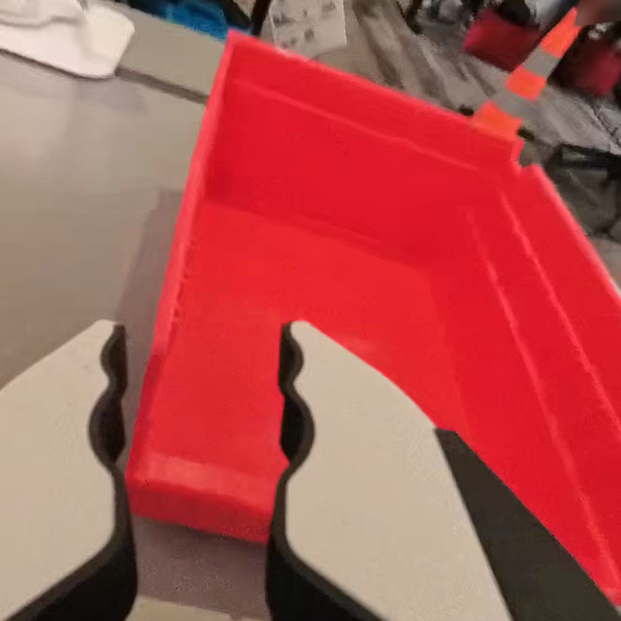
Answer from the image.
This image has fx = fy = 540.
the red bin at (537, 317) distance to camera (inches) = 12.9
viewer distance to the spot at (67, 279) (inches) = 11.3
the spot at (117, 183) distance from viewpoint (inches) = 14.6
the spot at (144, 613) camera depth (inches) = 7.2
the spot at (605, 354) depth estimate (inches) = 11.2
nearest to cam (the spot at (568, 307)|the spot at (183, 13)) = spot at (568, 307)
the spot at (75, 234) observed depth (inches) = 12.4
